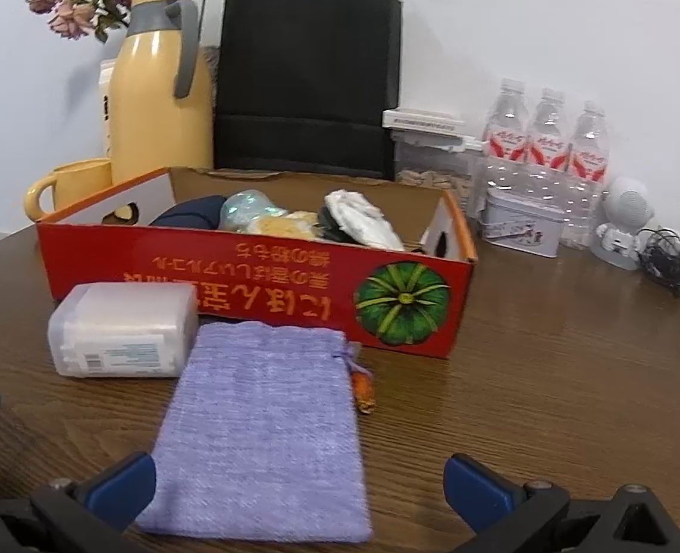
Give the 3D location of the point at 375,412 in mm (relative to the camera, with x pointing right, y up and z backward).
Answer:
(20, -74, -233)

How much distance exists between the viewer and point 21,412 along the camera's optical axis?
0.198 metres

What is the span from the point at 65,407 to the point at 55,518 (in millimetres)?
183

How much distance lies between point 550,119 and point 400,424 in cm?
54.7

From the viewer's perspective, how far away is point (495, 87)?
60.2cm

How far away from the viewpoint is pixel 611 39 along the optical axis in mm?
515

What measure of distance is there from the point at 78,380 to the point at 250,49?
0.521 m

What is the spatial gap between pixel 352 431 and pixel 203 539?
0.090 m

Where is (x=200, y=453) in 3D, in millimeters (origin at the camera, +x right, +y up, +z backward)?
(-64, -81, -185)

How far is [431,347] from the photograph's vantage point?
0.935 feet

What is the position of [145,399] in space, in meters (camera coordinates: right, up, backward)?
(-0.109, -0.067, -0.224)

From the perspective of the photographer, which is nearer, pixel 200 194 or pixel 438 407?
pixel 438 407

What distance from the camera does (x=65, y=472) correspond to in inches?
6.54

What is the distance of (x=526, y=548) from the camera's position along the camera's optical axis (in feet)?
0.205

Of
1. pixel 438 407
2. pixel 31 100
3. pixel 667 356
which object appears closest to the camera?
pixel 438 407

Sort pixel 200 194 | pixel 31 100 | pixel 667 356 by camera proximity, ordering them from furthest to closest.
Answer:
pixel 31 100, pixel 200 194, pixel 667 356

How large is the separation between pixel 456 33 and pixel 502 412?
57.5 centimetres

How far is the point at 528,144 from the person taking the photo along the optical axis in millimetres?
577

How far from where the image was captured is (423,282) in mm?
267

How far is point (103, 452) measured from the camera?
0.599ft

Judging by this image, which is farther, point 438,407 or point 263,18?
point 263,18

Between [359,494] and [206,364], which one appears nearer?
[359,494]

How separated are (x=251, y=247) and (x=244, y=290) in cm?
3.2
